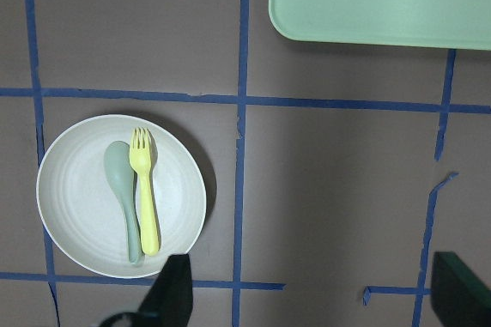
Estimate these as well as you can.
<question>how far is the fork at pixel (140, 146) away from the gripper tips
I need it in inches. Round it. Tell me briefly.</question>
<answer>Roughly 14 inches.</answer>
<question>How far off is the grey-green spoon at pixel (118, 172) from the hand's fingertips? I need it in inches. Round it. Tell me briefly.</question>
<answer>14 inches, roughly.</answer>
<question>Would you need to slide right to line up with the plate at pixel (79, 208)?</question>
<answer>no</answer>
<question>Would a 5 inches advance of the TCP along its approach vector fall short of the plate at pixel (79, 208)?</question>
<answer>yes</answer>
